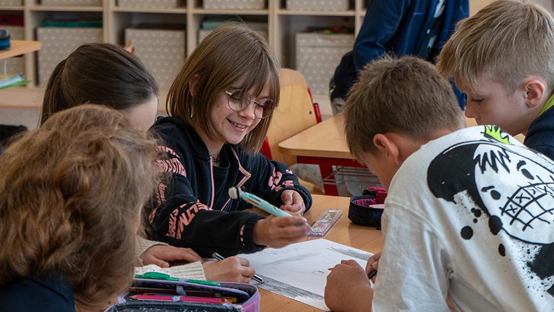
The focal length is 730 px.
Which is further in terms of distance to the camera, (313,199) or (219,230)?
(313,199)

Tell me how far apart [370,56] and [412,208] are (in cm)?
229

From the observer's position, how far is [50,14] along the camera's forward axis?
18.2ft

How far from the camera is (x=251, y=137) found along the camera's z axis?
1912 millimetres

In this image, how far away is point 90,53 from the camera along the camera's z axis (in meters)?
1.58

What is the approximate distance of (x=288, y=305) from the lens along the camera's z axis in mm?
1247

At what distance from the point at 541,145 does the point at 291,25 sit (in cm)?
405

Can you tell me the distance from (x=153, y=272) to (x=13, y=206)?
0.44 meters

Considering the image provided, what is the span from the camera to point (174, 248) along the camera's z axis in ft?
4.79

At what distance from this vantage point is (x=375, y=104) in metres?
1.10

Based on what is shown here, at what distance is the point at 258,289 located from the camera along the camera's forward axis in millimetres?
1315

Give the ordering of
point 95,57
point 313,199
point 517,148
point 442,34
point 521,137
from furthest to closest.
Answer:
1. point 442,34
2. point 521,137
3. point 313,199
4. point 95,57
5. point 517,148

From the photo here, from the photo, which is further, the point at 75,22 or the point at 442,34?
the point at 75,22

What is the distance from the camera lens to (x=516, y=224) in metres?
0.99

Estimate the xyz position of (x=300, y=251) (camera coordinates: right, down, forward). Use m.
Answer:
(0.05, 0.20, 1.53)

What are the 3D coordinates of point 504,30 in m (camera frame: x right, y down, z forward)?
(0.50, -0.28, 1.63)

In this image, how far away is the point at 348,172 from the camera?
9.25 feet

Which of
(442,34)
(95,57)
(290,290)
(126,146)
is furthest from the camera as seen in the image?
(442,34)

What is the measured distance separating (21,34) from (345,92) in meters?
3.02

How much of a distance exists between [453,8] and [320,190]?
100 cm

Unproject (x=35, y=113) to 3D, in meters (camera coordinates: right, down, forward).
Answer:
(-1.77, -0.31, 5.38)

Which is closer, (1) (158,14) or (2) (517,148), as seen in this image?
(2) (517,148)

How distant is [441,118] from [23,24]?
4860 mm
